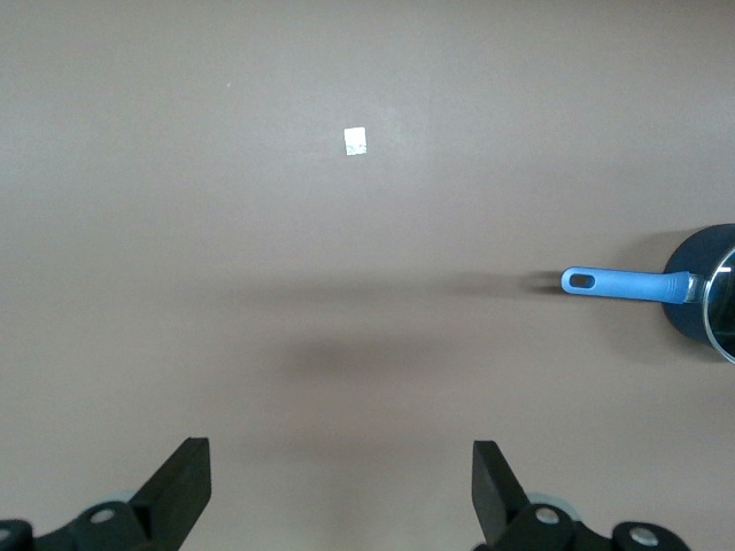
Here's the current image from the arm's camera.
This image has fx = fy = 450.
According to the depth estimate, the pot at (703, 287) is 50 cm from the camera.
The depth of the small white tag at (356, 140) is 54 cm.
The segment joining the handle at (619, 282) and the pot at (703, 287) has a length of 10 cm.
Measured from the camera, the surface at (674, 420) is 63 cm away.
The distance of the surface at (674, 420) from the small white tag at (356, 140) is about 59 cm.
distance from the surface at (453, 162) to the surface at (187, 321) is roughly 40 cm
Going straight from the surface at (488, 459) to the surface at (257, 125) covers 50 cm.
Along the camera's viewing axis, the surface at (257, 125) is 54 cm out.
